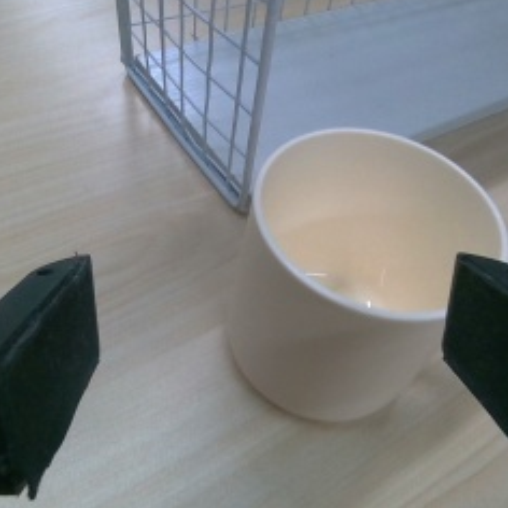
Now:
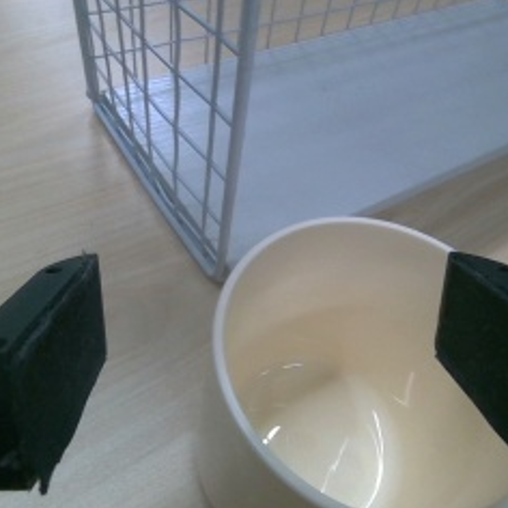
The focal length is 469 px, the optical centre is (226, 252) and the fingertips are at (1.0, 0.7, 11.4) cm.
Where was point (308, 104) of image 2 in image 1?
[319, 67]
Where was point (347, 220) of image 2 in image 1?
[358, 131]
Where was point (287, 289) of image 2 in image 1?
[306, 193]
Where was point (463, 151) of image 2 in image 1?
[457, 108]
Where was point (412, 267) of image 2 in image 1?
[420, 179]
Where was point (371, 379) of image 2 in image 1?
[378, 282]
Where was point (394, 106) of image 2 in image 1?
[396, 70]
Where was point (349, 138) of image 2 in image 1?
[356, 95]
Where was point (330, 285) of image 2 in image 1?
[343, 193]
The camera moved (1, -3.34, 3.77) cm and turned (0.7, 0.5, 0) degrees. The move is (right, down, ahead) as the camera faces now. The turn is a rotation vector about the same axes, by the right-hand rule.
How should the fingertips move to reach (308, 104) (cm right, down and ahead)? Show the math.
Match in image 1: (319, 67)
Lens distortion: small
Corrected for the turn = (319, 67) rotated by (-0.7, -0.5, 0) degrees = (314, 74)
Parallax in y = 74 - 104 = -30 px
Pixels from centre = 74 - 252 = -178 px
Depth = (focal length * move down - pixels from centre * move ahead) / parallax = (469 * (-3.34) - (-178) * 3.77) / (-30) = (-1566.46 - (-671.06)) / (-30) = -895.4 / (-30) = 29.8 cm
Right of the camera = (x - centre x) * depth / focal length = (308 - 226) * 29.8 / 469 = 5.2 cm
Down from the camera = (y - centre y) * depth / focal length = (104 - 252) * 29.8 / 469 = -9.4 cm
From the fingertips = (right, down, depth) - fingertips = (5.2, -9.4, 29.8) - (1.0, 0.7, 11.4) = (4.2, -10.1, 18.4) cm
Would closing now pinch that exact spot? no
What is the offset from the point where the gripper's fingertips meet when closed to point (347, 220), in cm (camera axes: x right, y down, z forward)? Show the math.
Match in image 1: (358, 131)
Lens distortion: small
Corrected for the turn = (358, 131) rotated by (-0.7, -0.5, 0) degrees = (353, 137)
Parallax in y = 137 - 220 = -83 px
Pixels from centre = 137 - 252 = -115 px
Depth = (focal length * move down - pixels from centre * move ahead) / parallax = (469 * (-3.34) - (-115) * 3.77) / (-83) = (-1566.46 - (-433.55)) / (-83) = -1132.91 / (-83) = 13.6 cm
Right of the camera = (x - centre x) * depth / focal length = (347 - 226) * 13.6 / 469 = 3.5 cm
Down from the camera = (y - centre y) * depth / focal length = (220 - 252) * 13.6 / 469 = -0.9 cm
From the fingertips = (right, down, depth) - fingertips = (3.5, -0.9, 13.6) - (1.0, 0.7, 11.4) = (2.5, -1.6, 2.2) cm
Would closing now pinch that exact spot? no
